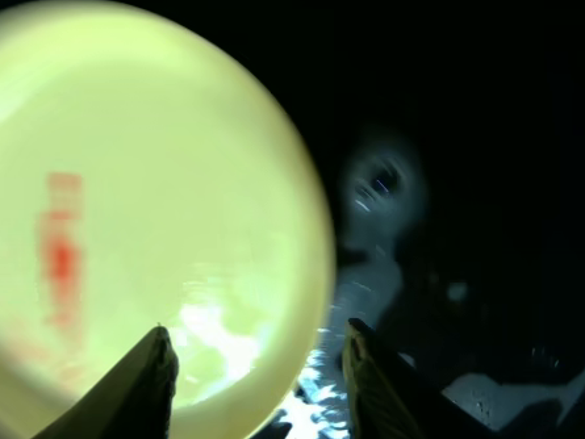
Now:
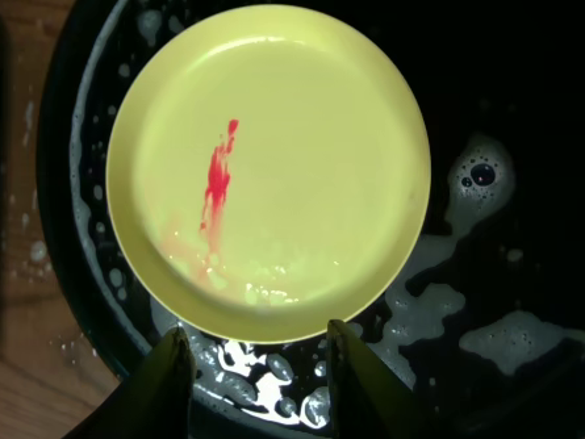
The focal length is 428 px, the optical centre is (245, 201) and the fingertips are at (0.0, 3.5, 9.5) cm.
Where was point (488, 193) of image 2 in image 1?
[395, 204]
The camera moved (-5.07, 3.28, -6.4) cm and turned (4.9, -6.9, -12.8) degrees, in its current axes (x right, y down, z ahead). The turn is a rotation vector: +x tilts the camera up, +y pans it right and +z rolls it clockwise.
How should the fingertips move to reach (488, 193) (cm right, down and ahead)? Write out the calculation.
In image 1: (395, 204)
Lens distortion: small
Without the rotation = (395, 204) rotated by (-4.9, 6.9, 12.8) degrees = (448, 283)
Parallax in y = 283 - 193 = 90 px
Pixels from centre = 283 - 201 = 82 px
Depth = (focal length · move down - pixels from centre · move ahead) / parallax = (428 · 3.28 - 82 · (-6.4)) / 90 = (1403.84 - (-524.8)) / 90 = 1928.64 / 90 = 21.4 cm
Right of the camera = (x - centre x) · depth / focal length = (488 - 245) · 21.4 / 428 = 12.2 cm
Down from the camera = (y - centre y) · depth / focal length = (193 - 201) · 21.4 / 428 = -0.4 cm
Offset = (right, down, depth) - fingertips = (12.2, -0.4, 21.4) - (0.0, 3.5, 9.5) = (12.2, -3.9, 11.9) cm
Between the fingers? no
